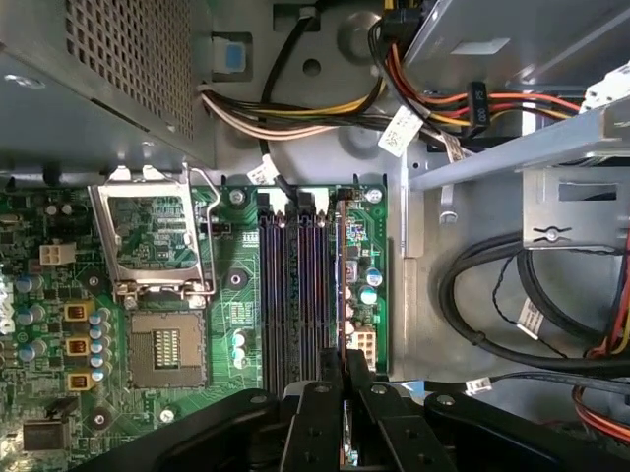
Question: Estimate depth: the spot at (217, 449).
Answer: 9.1 cm

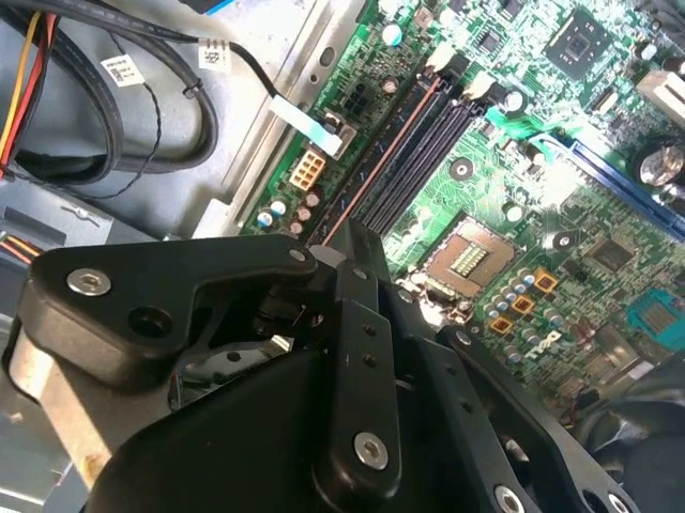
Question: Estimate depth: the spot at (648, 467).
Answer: 19.8 cm

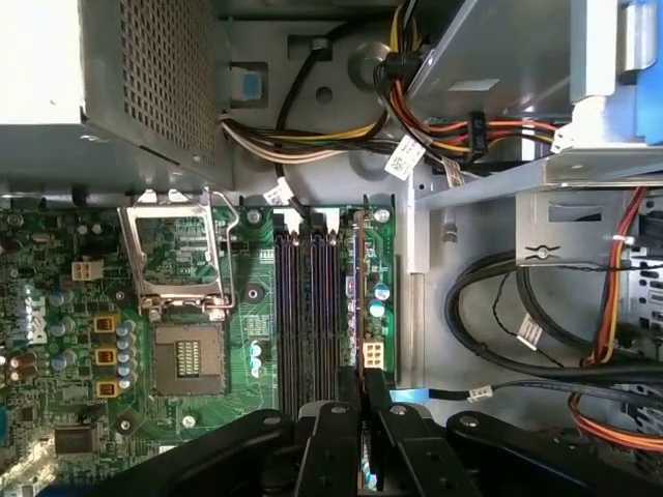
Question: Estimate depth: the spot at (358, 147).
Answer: 22.7 cm

